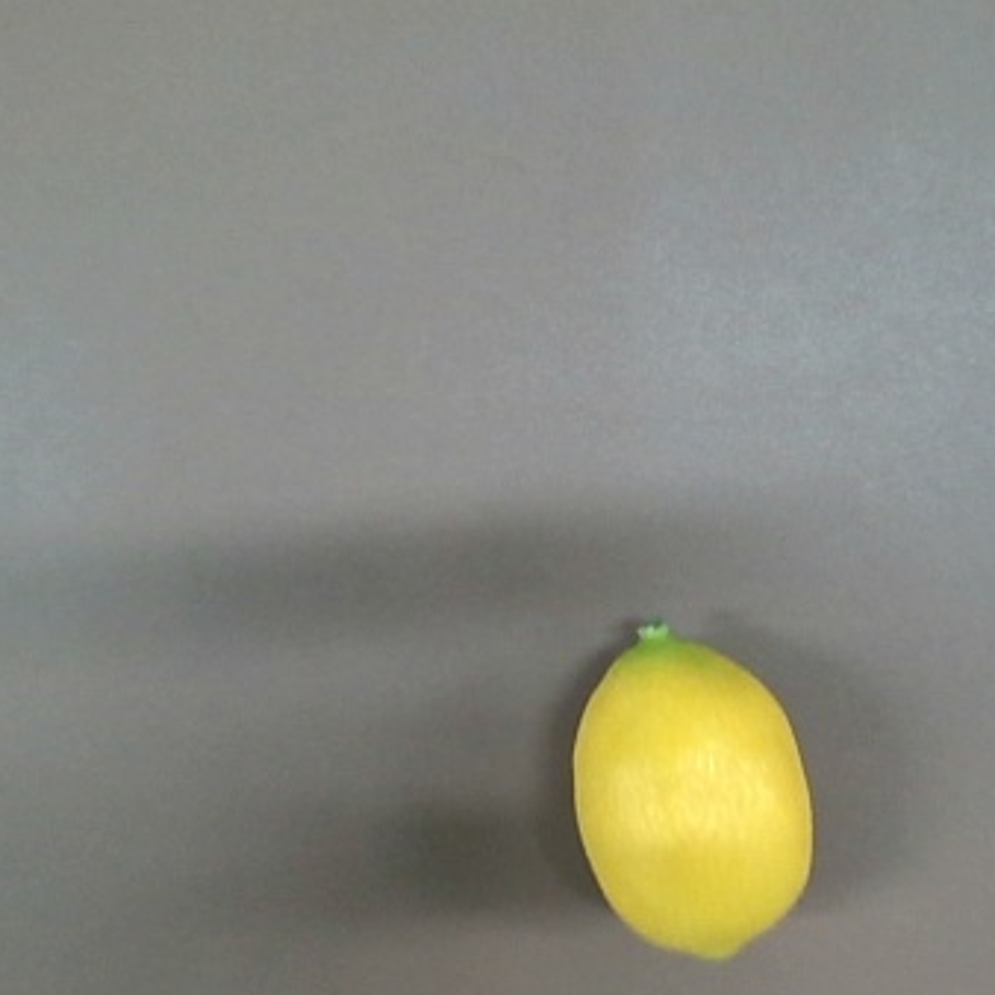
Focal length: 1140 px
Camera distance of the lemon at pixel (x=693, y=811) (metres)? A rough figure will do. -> 0.27
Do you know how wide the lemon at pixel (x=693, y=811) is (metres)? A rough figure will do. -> 0.06
